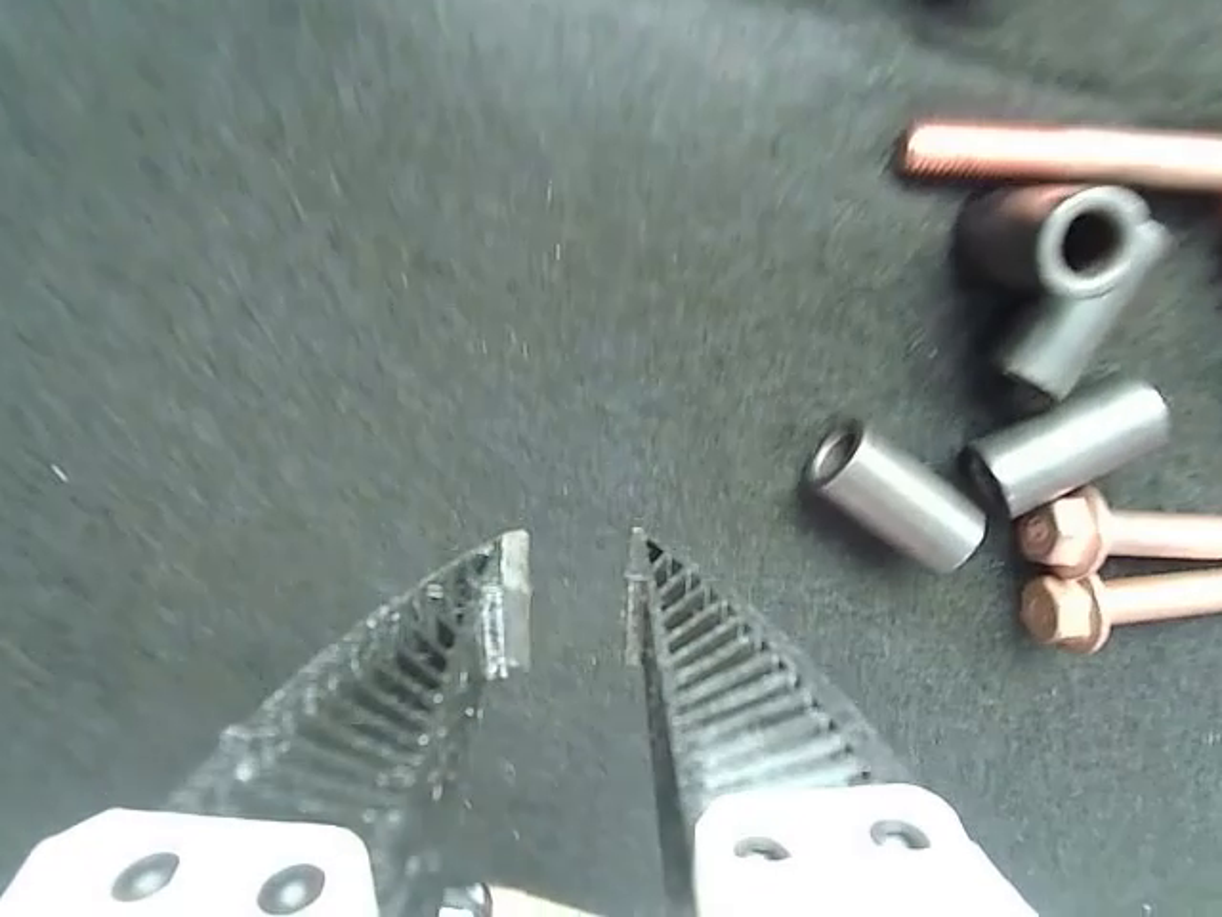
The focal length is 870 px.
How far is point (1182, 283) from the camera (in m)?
0.163
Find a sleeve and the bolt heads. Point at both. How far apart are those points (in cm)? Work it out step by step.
Sleeve: at (896, 497), depth ≈ 16.4 cm
Bolt heads: at (1068, 612), depth ≈ 17.4 cm
Offset in the image plane ≈ 4.4 cm
Depth offset = 17.4 − 16.4 = 1.0 cm
Distance = √(offset in the image plane² + depth offset²) = √(4.4² + 1.0²) = 4.5 cm
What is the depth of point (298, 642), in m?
0.177
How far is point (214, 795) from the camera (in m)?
0.082
